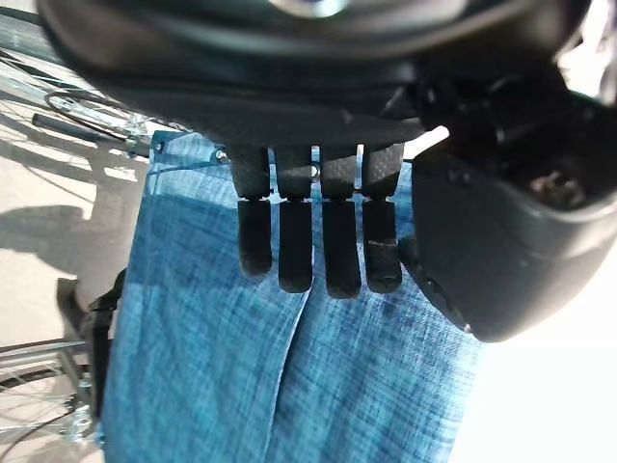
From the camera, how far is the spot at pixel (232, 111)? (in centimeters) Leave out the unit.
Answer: 6.1
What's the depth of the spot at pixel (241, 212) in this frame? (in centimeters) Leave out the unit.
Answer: 13.5
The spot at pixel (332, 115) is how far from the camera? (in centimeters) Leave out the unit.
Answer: 6.2
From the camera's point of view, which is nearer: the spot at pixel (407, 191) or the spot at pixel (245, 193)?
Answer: spot at pixel (245, 193)
